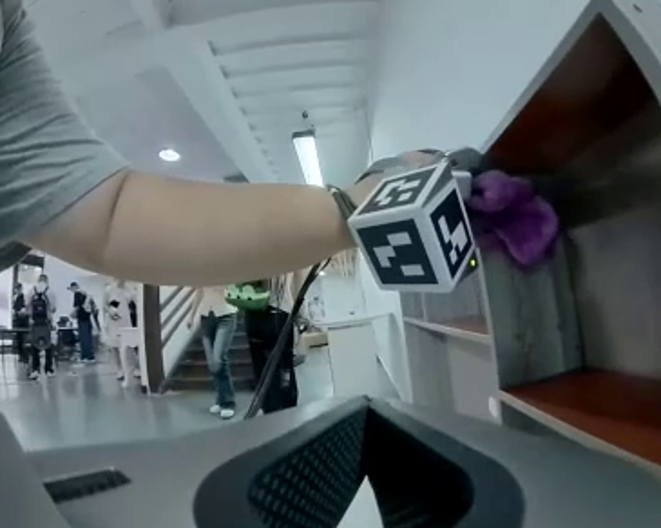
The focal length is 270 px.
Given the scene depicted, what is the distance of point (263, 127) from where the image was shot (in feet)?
8.076

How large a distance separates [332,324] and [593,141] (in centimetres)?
146.7

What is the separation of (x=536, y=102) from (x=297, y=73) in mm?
2154

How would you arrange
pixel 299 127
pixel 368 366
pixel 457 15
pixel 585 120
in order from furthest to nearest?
pixel 299 127 > pixel 368 366 > pixel 457 15 > pixel 585 120

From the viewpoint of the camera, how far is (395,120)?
1.165 m

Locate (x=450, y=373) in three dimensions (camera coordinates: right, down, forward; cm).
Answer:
(37.2, 35.5, 78.2)

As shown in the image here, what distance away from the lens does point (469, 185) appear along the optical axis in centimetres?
22.6

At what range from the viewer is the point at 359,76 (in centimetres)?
186.3

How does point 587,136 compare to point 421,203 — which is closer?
point 421,203

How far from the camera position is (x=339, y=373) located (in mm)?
1565

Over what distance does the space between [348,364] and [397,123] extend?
4.369 feet

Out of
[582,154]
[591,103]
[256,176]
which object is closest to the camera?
[591,103]

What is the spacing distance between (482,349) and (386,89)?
1.331m

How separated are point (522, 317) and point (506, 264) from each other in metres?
0.067

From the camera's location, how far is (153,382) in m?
2.966

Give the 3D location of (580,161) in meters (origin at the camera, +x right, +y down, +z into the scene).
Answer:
(0.293, -0.123, 0.231)

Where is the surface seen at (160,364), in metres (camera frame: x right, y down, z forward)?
(-2.082, 1.204, 3.033)

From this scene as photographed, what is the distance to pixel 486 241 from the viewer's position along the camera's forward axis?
0.942ft

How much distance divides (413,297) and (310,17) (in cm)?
170.4

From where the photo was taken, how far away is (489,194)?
0.222 m

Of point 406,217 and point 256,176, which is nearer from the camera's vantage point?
point 406,217

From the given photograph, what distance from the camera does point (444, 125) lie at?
2.093 feet

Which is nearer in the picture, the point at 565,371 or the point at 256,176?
the point at 565,371
